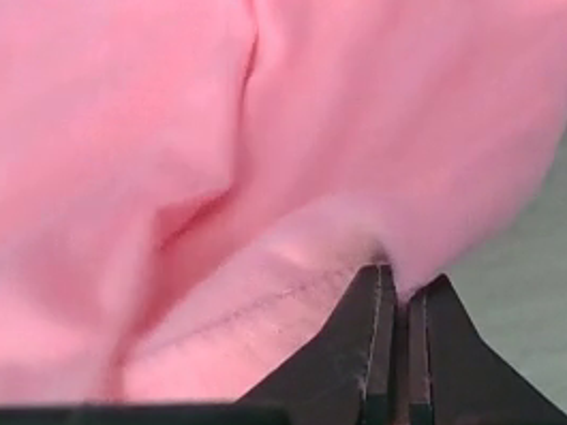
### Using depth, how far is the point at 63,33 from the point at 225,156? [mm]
I get 82 mm.

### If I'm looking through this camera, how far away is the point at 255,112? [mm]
Roughly 263 mm.

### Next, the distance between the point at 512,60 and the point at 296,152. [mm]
Roughly 68 mm in a straight line.

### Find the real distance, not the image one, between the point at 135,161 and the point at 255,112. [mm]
I'd say 42 mm.

